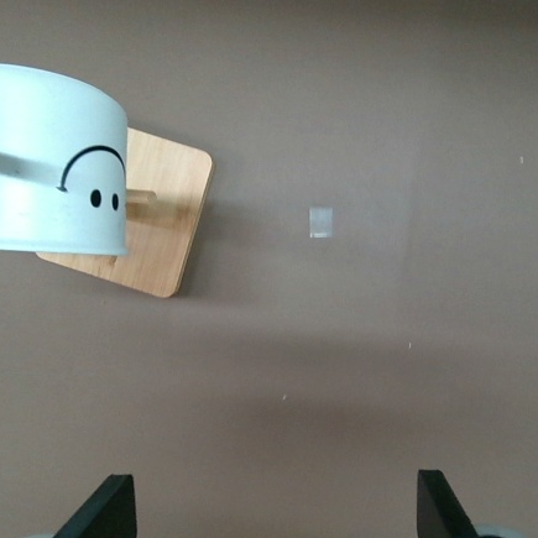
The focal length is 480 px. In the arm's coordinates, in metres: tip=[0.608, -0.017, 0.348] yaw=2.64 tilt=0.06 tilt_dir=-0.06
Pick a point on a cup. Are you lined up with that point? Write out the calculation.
Cup: pixel (35, 161)
Spot straight below the gripper: (318, 322)
Gap right in the image ~ -0.122 m
Gap up in the image ~ 0.122 m
Image right, in the arm's axes = (cos(yaw), sin(yaw)) = (cos(2.64), sin(2.64)) = (-0.877, 0.481)
Image up, in the arm's axes = (-sin(yaw), cos(yaw)) = (-0.481, -0.877)
Move = gap right * image right + gap up * image up = -0.122 * (-0.877, 0.481) + 0.122 * (-0.481, -0.877) = (0.048, -0.166) m
New position = tip + move = (0.608, -0.017) + (0.048, -0.166) = (0.656, -0.183) m
Length of the move = sqrt(0.048**2 + (-0.166)**2) = 0.173 m
Lined up (within 0.02 m)? 0.173 >= 0.02, so no
